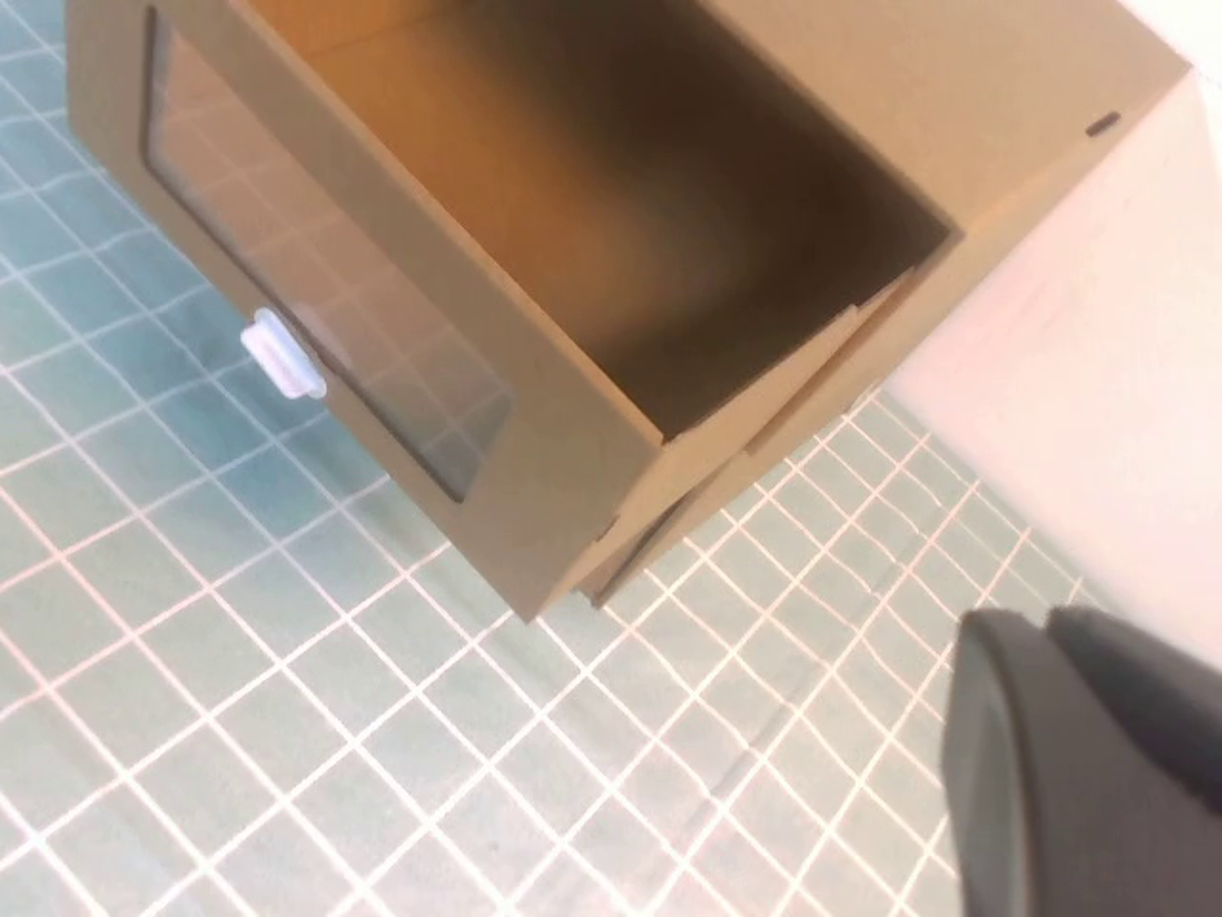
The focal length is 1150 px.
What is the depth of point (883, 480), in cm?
77.4
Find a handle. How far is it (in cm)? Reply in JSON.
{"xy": [285, 360], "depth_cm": 42.8}
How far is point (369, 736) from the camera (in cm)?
50.7
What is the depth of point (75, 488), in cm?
51.8
